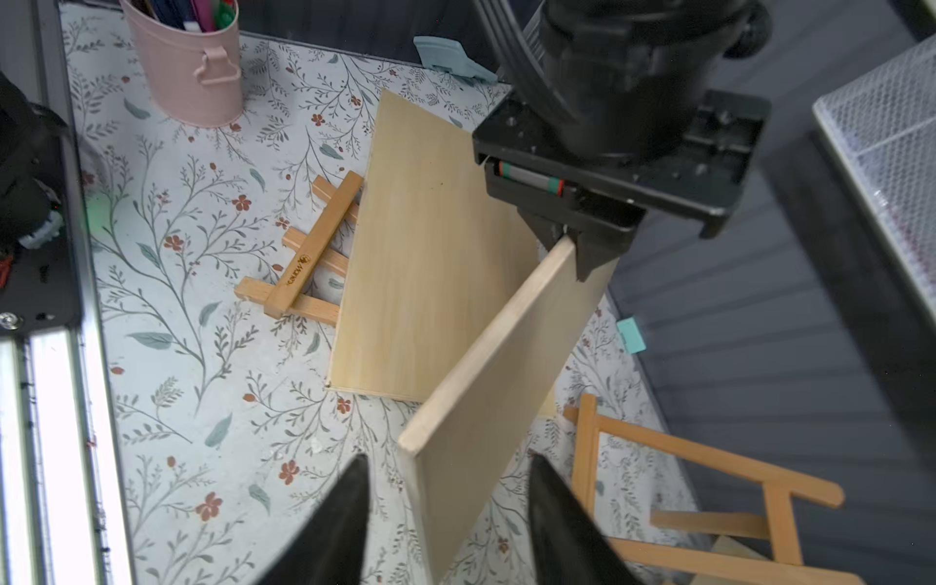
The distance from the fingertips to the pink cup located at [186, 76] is 43 cm.
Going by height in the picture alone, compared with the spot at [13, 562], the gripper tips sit higher.
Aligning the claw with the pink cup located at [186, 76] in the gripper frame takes 27 cm to the left and 12 cm up.
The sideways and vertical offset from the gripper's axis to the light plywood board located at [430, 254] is 3 cm to the left and 7 cm down.
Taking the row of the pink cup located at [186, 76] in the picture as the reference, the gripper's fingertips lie below it.
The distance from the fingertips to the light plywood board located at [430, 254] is 36 cm.
